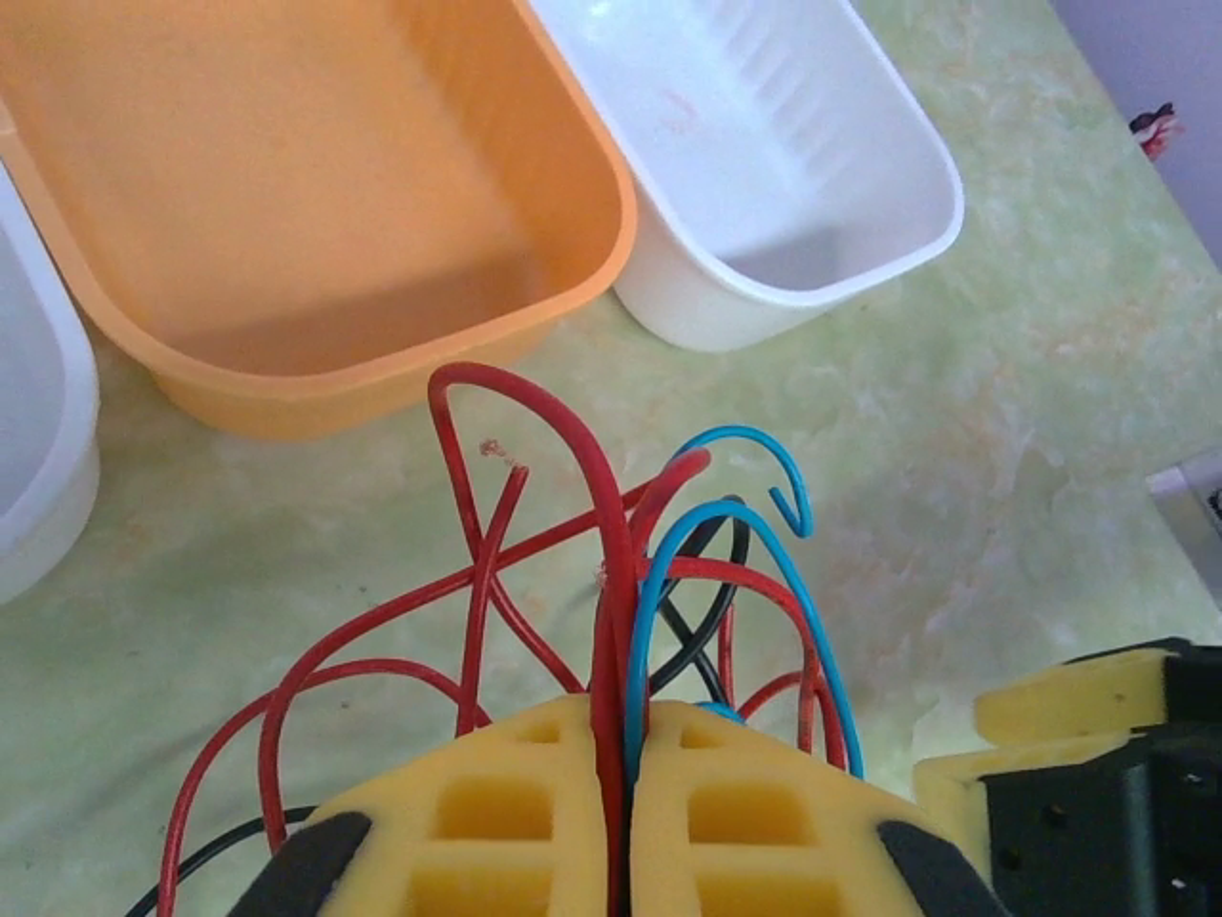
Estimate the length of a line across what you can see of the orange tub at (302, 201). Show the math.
Actual size: about 15.9 cm
Opposite edges: (35, 219), (634, 219)
Size in pixels = 634 - 35 = 599 px
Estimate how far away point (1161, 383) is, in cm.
44.5
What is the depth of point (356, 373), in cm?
19.0
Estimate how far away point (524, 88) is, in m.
0.268
